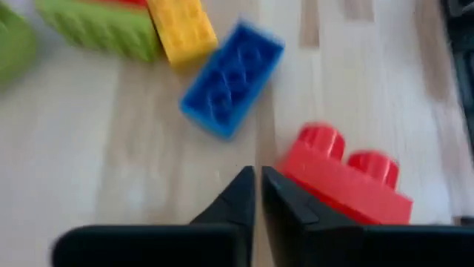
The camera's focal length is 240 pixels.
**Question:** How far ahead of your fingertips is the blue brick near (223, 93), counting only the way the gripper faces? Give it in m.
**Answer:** 0.036 meters

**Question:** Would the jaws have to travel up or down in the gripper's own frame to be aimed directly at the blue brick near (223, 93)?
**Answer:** up

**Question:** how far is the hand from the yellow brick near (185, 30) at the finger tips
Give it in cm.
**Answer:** 9.6 centimeters

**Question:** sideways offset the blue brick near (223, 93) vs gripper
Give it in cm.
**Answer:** left: 1.9 centimeters

